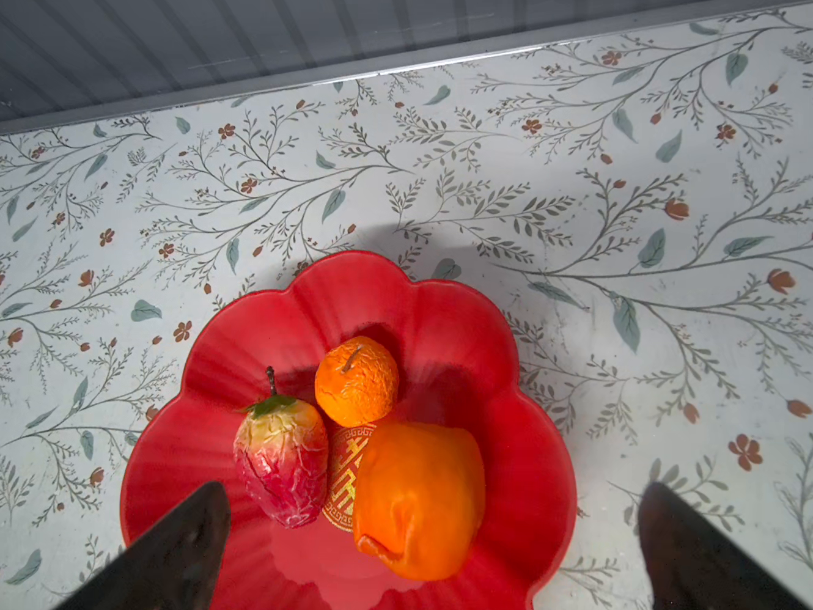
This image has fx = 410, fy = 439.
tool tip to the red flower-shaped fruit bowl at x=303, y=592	21.4 centimeters
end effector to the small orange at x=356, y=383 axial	13.1 centimeters
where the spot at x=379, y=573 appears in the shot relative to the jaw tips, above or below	Below
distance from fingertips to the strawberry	17.1 centimeters
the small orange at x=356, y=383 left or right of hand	Left
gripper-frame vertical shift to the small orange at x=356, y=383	8.0 centimeters down
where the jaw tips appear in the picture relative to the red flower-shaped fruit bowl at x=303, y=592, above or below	Above
